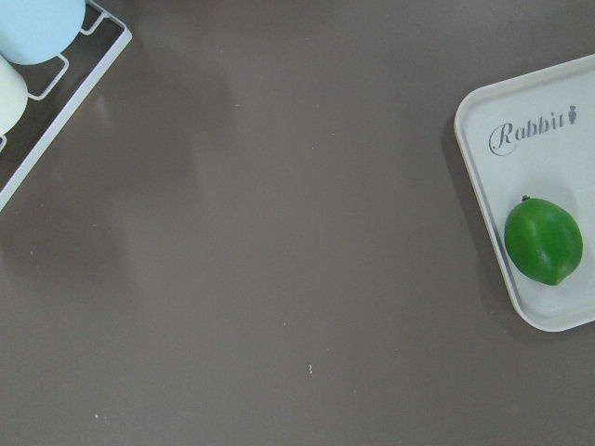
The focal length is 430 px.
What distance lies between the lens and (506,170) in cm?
38.6

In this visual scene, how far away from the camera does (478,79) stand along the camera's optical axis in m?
0.393

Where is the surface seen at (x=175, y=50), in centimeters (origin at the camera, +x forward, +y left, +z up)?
(39.3, 11.2, 15.9)

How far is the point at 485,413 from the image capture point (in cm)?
37.1

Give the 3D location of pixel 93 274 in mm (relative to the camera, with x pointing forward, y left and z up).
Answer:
(378, 179, -43)

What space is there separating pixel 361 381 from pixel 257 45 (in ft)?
1.025

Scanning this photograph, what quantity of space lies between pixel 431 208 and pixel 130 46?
309 millimetres

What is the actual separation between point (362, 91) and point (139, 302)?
0.272 meters

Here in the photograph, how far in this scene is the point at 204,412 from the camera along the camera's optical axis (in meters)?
0.370

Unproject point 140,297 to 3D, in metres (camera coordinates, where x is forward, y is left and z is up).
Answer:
(0.377, 0.137, -0.063)

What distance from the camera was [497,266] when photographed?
38.0cm

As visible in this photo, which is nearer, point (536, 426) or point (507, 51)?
point (536, 426)

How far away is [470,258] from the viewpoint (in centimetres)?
38.1

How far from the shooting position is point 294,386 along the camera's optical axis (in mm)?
372

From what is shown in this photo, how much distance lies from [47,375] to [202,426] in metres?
0.140

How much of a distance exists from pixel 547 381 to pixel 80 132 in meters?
0.465

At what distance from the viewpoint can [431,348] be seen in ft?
1.229

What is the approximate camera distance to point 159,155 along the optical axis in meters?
0.386

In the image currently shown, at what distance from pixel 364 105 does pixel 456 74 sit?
3.50 inches

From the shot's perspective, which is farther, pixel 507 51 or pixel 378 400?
pixel 507 51
